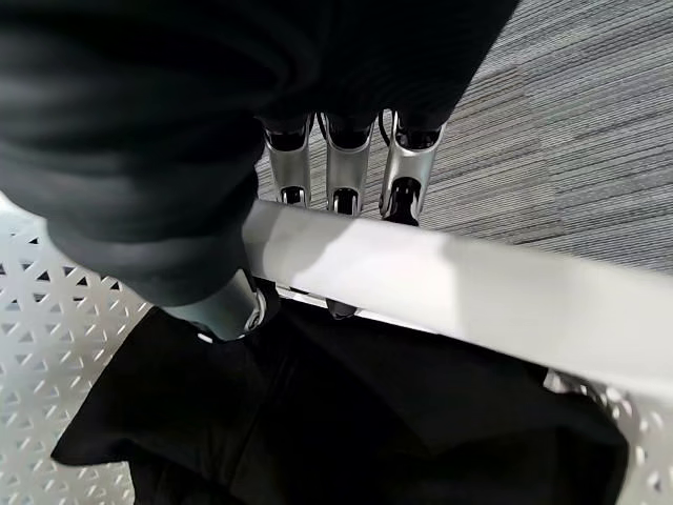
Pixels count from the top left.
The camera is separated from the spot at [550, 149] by 47.4 cm.
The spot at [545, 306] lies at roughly 7.8 cm from the camera.
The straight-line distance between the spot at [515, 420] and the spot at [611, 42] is 56.1 cm.
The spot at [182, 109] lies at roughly 4.5 cm from the camera.
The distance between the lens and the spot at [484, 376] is 15.5 cm.
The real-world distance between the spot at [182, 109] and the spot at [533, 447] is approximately 18.9 cm.
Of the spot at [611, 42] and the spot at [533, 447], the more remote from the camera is the spot at [611, 42].
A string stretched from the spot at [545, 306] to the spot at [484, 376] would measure 9.0 cm.
